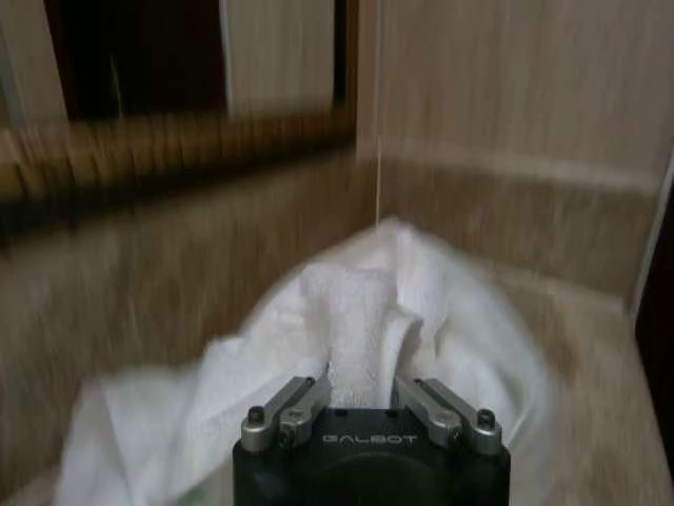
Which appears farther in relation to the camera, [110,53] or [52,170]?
[110,53]

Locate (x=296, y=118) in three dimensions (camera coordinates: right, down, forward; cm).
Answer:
(-5.2, -11.7, 38.5)

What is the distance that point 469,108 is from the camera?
48.5 cm

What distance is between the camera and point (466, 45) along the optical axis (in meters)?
0.473

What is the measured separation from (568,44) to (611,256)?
202 millimetres

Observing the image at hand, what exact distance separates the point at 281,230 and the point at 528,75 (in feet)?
1.146

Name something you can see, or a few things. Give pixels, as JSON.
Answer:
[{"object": "towel", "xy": [364, 338]}]

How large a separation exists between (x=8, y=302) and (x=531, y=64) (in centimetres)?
54.1

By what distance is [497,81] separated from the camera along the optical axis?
1.514 ft

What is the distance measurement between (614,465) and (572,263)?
23.8cm

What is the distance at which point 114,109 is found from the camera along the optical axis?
1.030 m

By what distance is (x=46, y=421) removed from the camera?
0.234 meters

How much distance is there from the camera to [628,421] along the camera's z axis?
0.291 m

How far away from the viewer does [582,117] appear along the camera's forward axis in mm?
420

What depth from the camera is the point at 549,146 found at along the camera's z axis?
1.450ft

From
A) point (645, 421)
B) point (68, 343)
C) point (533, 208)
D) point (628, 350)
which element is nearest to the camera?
point (68, 343)

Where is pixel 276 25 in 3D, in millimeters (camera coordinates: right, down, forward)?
(-121, -318, 626)

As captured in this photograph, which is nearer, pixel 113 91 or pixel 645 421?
pixel 645 421
